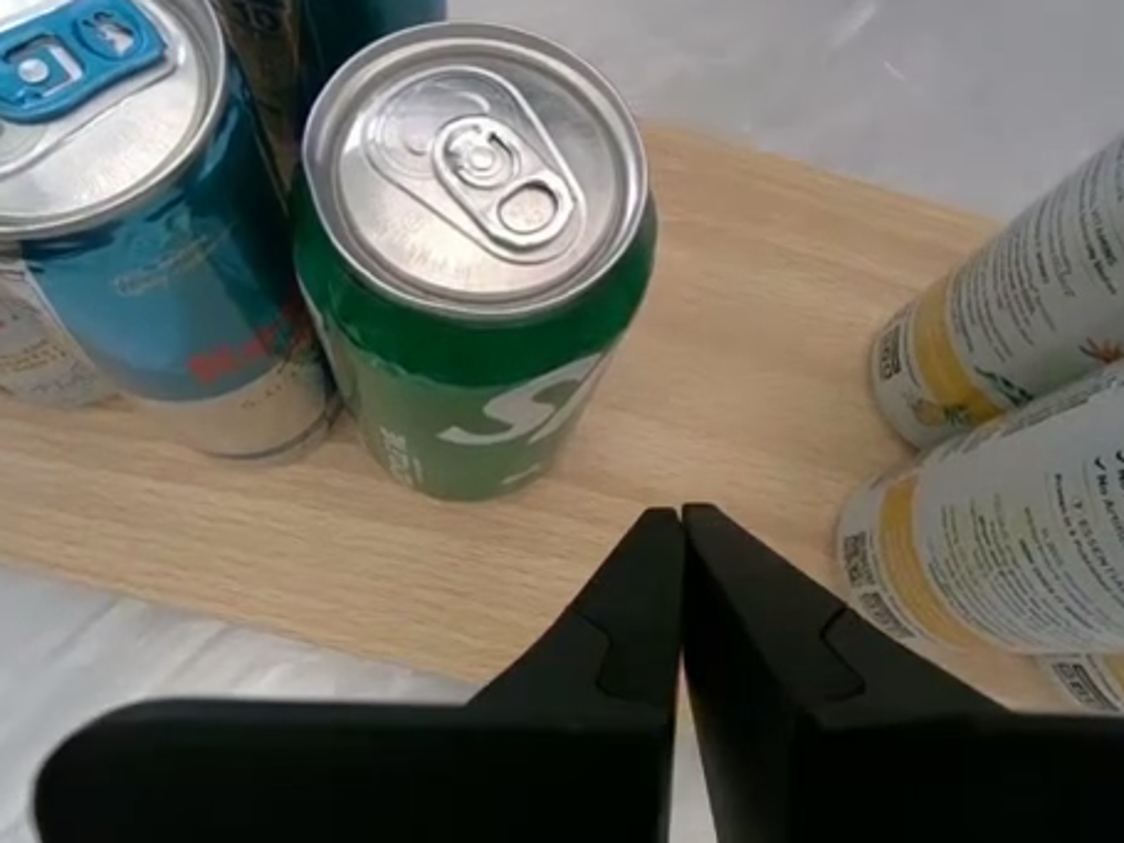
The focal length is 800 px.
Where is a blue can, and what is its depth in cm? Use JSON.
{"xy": [70, 176], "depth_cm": 10.5}
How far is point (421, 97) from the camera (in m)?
0.127
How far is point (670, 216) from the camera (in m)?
0.270
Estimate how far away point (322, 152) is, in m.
0.122
